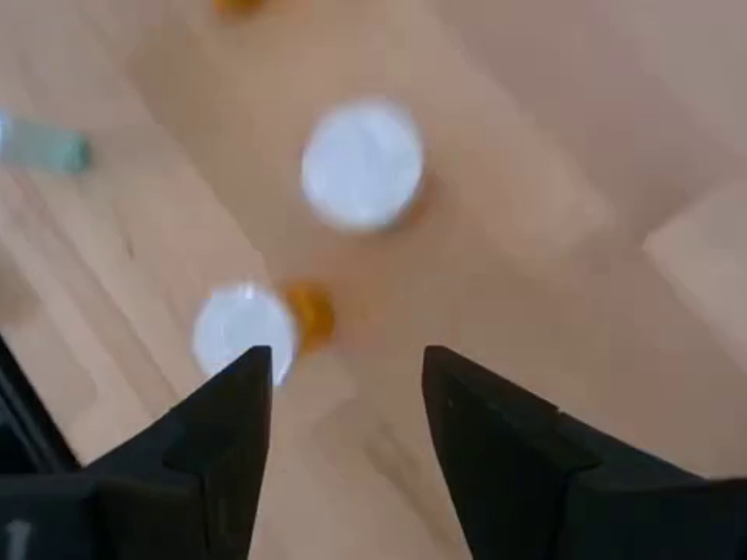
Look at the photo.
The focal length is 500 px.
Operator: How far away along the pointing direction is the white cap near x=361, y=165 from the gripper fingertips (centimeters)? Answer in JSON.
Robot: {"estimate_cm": 8.7}
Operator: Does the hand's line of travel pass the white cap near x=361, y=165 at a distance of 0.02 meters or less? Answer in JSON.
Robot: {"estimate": false}
